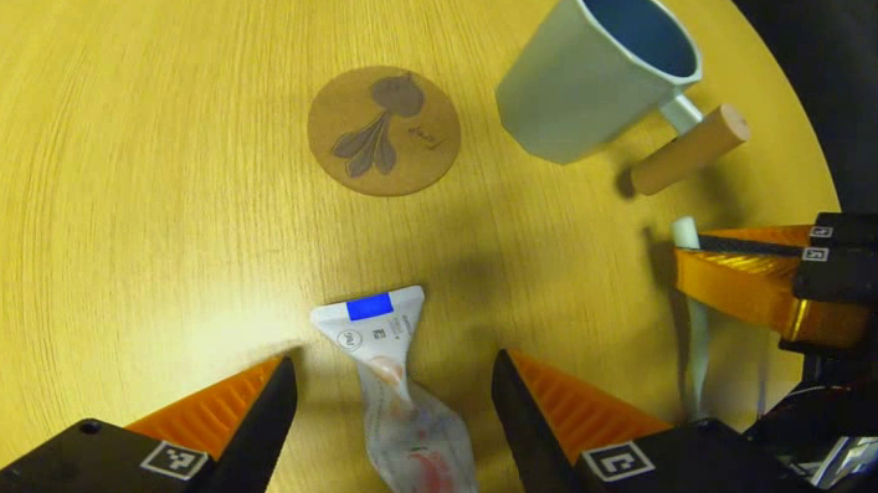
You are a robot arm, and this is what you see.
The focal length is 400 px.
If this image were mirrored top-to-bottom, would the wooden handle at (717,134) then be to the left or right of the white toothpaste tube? Right.
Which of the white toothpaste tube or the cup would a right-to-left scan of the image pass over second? The white toothpaste tube.
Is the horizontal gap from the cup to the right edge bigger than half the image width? No.
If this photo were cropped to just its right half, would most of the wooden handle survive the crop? Yes.
